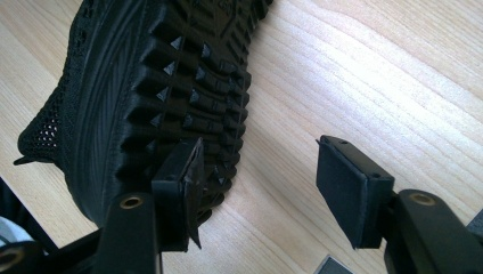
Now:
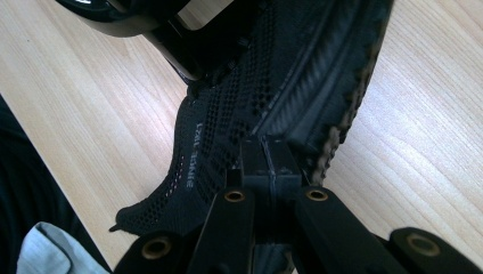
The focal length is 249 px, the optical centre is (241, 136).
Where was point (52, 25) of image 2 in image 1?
out of view
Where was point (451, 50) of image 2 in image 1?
out of view
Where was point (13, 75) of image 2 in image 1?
out of view
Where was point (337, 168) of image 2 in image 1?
[271, 56]
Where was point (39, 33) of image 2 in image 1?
out of view
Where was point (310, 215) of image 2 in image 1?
on the gripper
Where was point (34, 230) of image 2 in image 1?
out of view
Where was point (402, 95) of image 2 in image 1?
out of view
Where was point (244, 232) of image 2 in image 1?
on the gripper
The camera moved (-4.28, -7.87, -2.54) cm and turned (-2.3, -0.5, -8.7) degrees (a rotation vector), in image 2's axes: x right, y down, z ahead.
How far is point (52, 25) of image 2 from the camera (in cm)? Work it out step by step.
Match in image 1: out of view, so can't triangulate
Depth ≈ 23.7 cm
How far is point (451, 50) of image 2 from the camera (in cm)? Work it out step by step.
Match in image 1: out of view, so can't triangulate
Depth ≈ 18.0 cm
